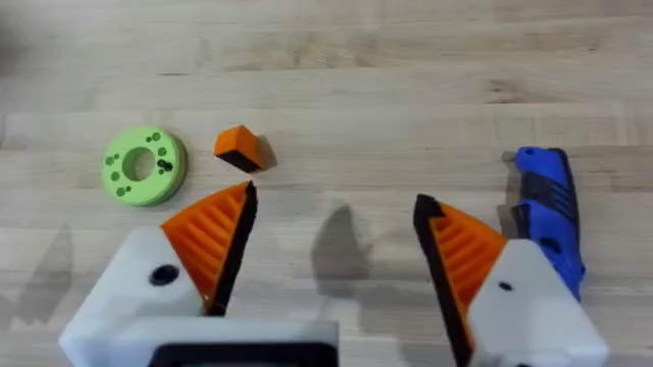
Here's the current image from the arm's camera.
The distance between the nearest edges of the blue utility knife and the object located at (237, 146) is 0.24 m.
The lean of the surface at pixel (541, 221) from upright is 70°.
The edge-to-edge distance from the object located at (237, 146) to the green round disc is 0.07 m.
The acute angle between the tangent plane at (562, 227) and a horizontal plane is 6°.
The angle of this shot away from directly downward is 12°.
